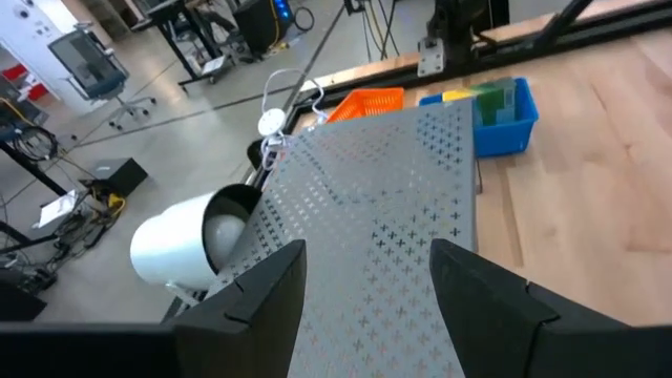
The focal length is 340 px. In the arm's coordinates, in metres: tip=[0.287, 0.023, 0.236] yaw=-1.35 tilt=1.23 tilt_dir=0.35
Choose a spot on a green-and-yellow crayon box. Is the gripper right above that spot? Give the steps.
Green-and-yellow crayon box: at (492, 97)
Spot straight below the gripper: below the picture
Offset right in the picture ≈ 0.147 m
Offset up in the picture ≈ 0.371 m
Picture right, in the arm's axes = (cos(yaw), sin(yaw)) = (cos(-1.35), sin(-1.35)) = (0.219, -0.976)
Picture up, in the arm's axes = (-sin(yaw), cos(yaw)) = (0.976, 0.219)
Move = offset right × picture right + offset up × picture up = 0.147 × (0.219, -0.976) + 0.371 × (0.976, 0.219) = (0.394, -0.062) m
Goal = tip + move = (0.287, 0.023) + (0.394, -0.062) = (0.681, -0.039) m
Distance to move = √(0.394² + (-0.062)²) = 0.399 m
Lined up (within 0.02 m)? 0.399 ≥ 0.02, so no
